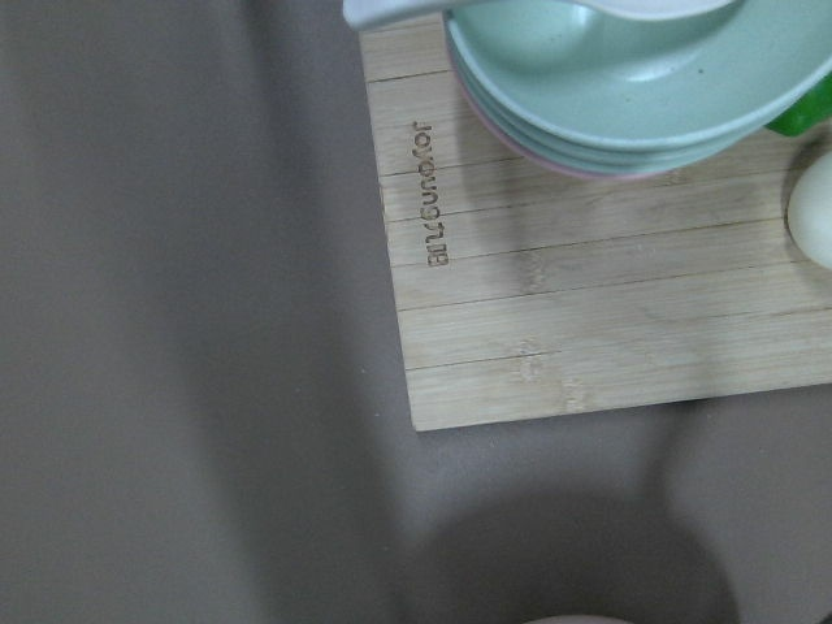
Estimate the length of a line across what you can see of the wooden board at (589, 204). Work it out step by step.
Real size ~ 19.9 cm
Edge pixels: (386, 229), (794, 180)
Size in pixels = sqrt((794 - 386)**2 + (229 - 180)**2) = 411 px
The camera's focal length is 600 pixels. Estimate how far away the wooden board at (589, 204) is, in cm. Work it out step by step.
Depth = focal length * real size / size in pixels = 600 * 19.9 / 411 = 29.1 cm
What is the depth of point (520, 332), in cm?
30.3
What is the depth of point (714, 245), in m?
0.295
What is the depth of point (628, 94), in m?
0.228
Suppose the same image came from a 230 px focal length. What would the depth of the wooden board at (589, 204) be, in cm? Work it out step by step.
Depth = focal length * real size / size in pixels = 230 * 19.9 / 411 = 11.1 cm
